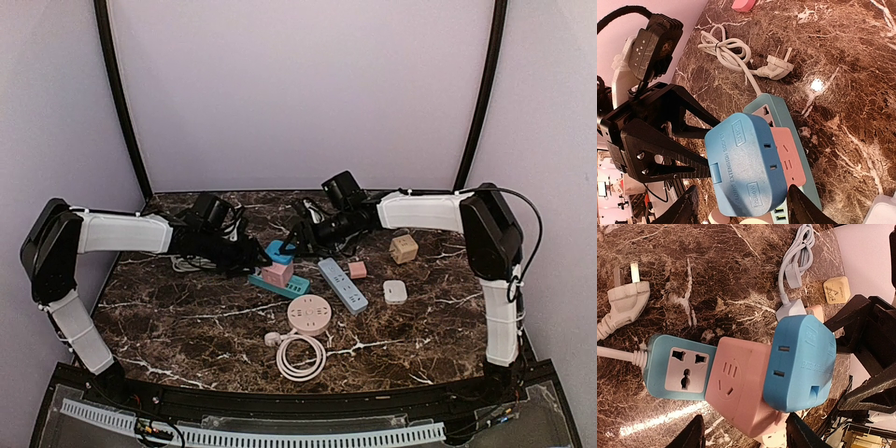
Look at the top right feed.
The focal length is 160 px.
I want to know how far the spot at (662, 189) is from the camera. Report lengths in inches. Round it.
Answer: 21 in.
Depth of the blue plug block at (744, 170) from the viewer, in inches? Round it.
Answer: 3 in.
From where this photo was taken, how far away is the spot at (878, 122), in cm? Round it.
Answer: 12 cm.
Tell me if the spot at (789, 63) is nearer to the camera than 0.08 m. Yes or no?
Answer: No.
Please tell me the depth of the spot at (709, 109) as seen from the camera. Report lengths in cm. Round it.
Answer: 33 cm.
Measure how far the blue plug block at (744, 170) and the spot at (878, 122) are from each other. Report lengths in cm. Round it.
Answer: 13 cm.
